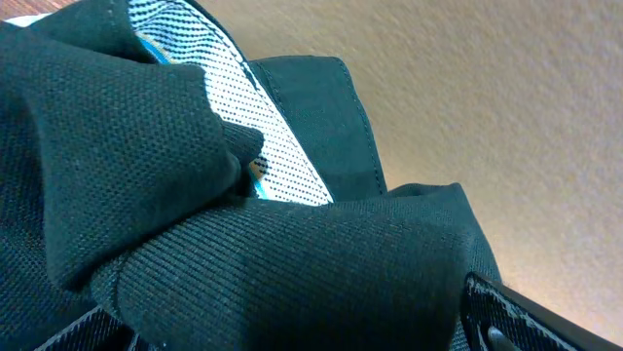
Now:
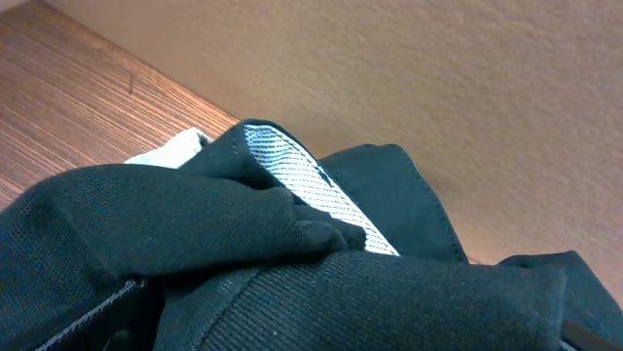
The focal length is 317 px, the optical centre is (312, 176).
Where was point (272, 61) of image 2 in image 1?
out of view
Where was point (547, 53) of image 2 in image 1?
out of view
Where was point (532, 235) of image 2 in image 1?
[456, 175]
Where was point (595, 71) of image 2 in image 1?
out of view
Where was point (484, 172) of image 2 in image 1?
[420, 102]
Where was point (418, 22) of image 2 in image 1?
out of view
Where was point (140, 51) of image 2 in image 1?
out of view
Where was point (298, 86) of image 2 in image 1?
out of view
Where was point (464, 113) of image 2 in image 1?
[409, 29]
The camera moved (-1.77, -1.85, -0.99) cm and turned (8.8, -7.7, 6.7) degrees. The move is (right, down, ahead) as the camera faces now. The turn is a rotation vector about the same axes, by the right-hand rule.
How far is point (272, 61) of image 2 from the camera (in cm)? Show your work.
In image 1: out of view, so can't triangulate
Estimated depth ≈ 19.3 cm
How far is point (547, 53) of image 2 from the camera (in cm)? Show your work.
In image 1: out of view, so can't triangulate
Estimated depth ≈ 11.3 cm
